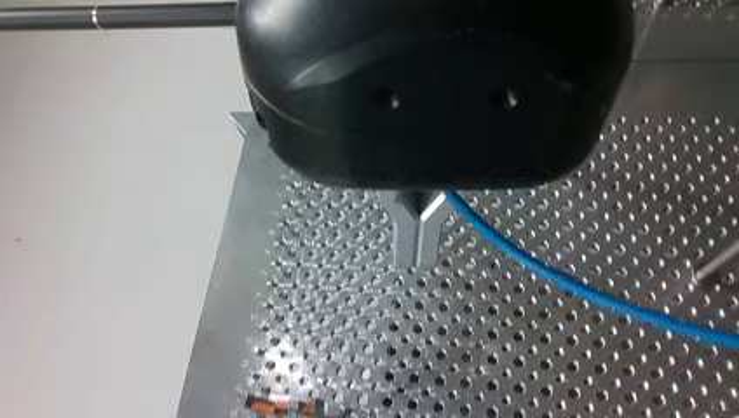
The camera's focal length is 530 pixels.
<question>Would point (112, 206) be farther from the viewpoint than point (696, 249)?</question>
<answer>yes</answer>
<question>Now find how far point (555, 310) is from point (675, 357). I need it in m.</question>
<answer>about 0.092 m</answer>
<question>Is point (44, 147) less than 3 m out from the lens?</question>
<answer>yes</answer>
